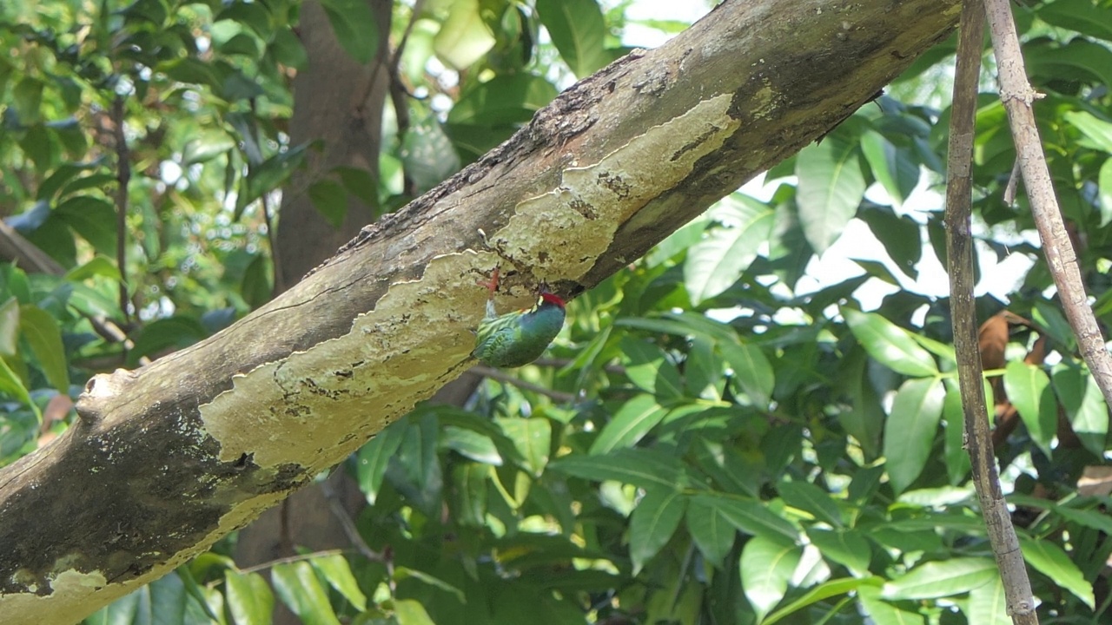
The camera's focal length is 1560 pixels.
<question>Is the twig at (x=122, y=198) nearer than 17 feet to the camera or not? Answer in JSON.</question>
<answer>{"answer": true}</answer>
<question>which is nearer, the green leaf at (x=624, y=467) or pixel (x=378, y=387)
Answer in JSON.</question>
<answer>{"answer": "pixel (x=378, y=387)"}</answer>
<question>depth from camera for pixel (x=680, y=136)
Report lengths in feet. Answer in JSON.</question>
<answer>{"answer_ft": 5.0}</answer>
